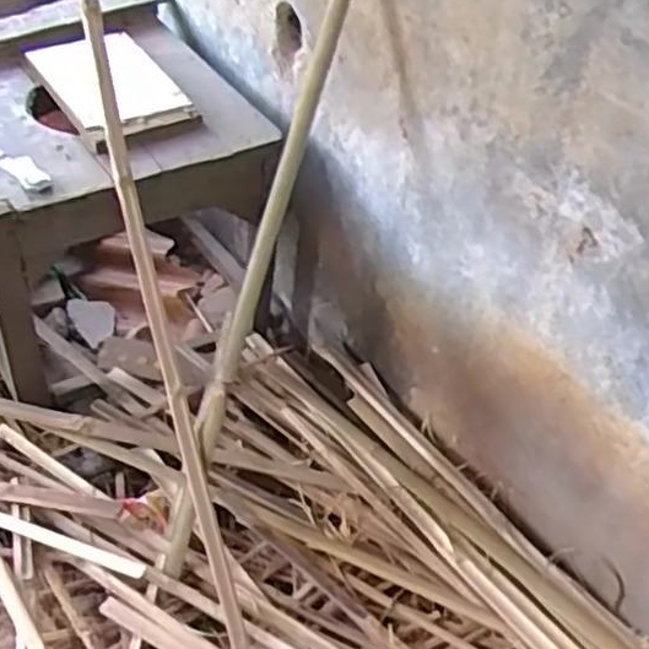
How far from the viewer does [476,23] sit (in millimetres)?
835

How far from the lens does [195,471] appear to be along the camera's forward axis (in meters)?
0.997

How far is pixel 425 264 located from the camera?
1.082 metres

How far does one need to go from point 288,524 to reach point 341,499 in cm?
8.0

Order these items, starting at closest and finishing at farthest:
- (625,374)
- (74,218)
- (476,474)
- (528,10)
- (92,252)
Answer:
1. (528,10)
2. (625,374)
3. (74,218)
4. (476,474)
5. (92,252)

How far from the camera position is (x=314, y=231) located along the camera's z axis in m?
1.230

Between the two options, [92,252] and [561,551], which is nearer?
[561,551]

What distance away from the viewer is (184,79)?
1173 mm

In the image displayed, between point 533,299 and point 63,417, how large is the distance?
0.644m

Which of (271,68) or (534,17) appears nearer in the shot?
(534,17)

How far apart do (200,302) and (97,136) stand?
441 millimetres

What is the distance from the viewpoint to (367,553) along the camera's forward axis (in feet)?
3.496

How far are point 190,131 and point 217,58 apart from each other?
0.183 metres

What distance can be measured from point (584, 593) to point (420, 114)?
60.9 cm

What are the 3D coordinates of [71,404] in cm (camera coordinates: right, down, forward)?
(-37.3, 11.8, 121.5)

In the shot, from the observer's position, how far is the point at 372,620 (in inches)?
39.68

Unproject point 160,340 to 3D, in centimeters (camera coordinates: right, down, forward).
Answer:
(-20.1, 2.0, 101.6)

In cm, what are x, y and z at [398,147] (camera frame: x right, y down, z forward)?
(8.7, -20.9, 100.3)

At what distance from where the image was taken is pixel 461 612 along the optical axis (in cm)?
101.3

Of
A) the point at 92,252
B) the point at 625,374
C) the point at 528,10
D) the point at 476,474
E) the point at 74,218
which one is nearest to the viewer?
the point at 528,10

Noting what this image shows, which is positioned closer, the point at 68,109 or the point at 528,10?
the point at 528,10

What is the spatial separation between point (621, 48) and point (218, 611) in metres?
0.743

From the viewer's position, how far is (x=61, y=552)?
1014 mm
